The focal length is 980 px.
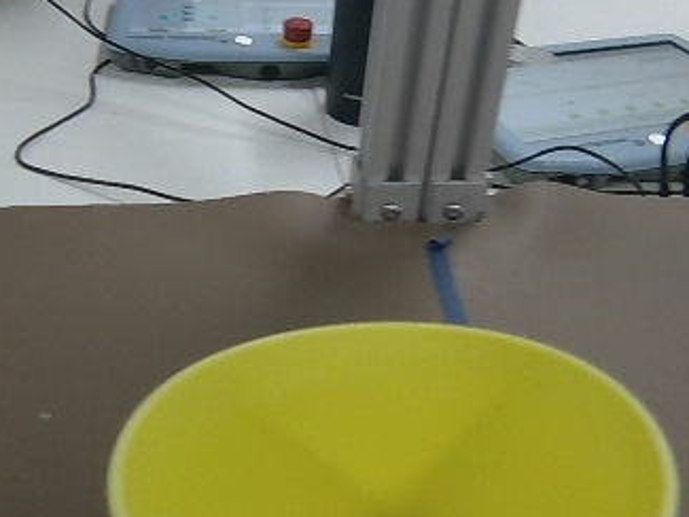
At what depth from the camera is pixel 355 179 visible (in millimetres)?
492

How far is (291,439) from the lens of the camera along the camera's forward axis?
0.16 meters

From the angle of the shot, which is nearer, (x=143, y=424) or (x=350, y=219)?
(x=143, y=424)

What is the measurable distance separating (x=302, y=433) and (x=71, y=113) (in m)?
0.73

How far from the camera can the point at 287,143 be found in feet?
2.65

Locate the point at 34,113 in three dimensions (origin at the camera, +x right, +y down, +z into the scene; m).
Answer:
(-0.263, -0.124, 0.828)

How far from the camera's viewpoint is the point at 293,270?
0.46 meters

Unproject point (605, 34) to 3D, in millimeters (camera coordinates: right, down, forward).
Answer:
(274, -235, 1036)

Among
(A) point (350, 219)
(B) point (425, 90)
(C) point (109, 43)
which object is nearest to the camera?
(B) point (425, 90)

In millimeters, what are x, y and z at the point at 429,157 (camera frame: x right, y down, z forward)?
(41, -49, 480)

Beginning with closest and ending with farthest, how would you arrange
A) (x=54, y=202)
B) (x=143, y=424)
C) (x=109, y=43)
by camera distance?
(x=143, y=424) → (x=54, y=202) → (x=109, y=43)

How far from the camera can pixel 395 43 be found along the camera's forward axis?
446 millimetres

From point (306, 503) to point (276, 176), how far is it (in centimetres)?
61.2

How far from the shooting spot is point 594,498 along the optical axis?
141 millimetres

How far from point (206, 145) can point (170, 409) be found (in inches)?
26.54

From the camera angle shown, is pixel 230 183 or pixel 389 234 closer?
pixel 389 234

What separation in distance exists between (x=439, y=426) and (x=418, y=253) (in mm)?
319

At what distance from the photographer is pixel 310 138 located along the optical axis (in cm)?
81.9

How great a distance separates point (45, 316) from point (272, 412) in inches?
11.15

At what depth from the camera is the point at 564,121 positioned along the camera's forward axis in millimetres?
791

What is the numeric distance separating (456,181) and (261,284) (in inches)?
4.48

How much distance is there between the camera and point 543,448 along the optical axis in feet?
0.49

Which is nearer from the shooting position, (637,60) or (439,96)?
(439,96)
